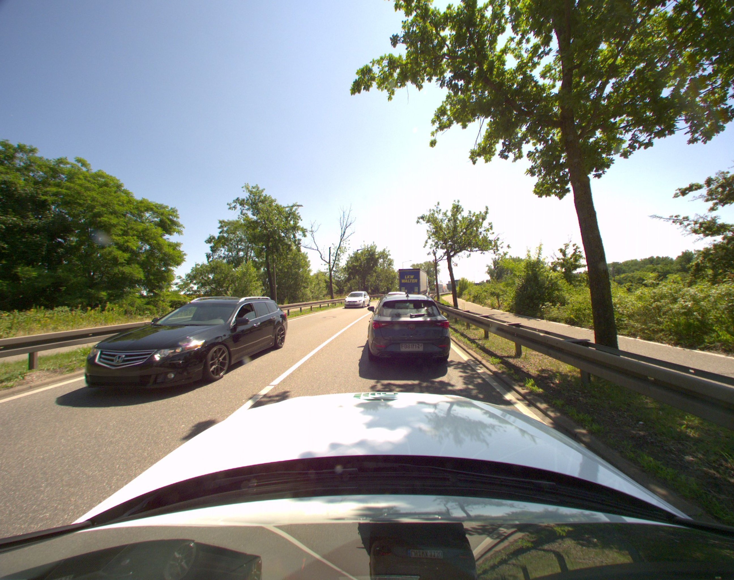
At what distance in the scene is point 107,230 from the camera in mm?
17516

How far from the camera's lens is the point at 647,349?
5820 mm

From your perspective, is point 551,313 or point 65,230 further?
point 65,230

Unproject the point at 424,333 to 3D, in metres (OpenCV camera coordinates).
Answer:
(0.96, 0.82, 5.08)

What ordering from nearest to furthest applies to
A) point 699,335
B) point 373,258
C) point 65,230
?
point 699,335
point 65,230
point 373,258

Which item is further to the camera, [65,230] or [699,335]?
[65,230]

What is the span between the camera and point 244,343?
5.62m

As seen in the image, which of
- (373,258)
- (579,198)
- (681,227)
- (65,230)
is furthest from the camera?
(373,258)

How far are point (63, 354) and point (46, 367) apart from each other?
158cm

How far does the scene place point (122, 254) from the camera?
1736 cm

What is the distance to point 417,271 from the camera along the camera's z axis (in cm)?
3229

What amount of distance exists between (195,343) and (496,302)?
662 inches

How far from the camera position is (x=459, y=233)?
46.7 feet

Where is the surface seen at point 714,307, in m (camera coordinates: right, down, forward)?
(7.13, 0.40, 5.71)

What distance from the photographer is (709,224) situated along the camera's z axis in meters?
10.7

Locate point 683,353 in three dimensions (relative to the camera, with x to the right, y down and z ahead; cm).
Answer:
(606, 125, 535)

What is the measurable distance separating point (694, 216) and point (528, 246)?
18.2ft

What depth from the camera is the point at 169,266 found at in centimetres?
2100

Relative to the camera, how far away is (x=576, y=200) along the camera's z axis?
14.6 feet

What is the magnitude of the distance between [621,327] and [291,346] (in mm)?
9306

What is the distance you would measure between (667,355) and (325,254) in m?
25.4

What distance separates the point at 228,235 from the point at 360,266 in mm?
21600

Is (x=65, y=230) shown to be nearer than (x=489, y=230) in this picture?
No
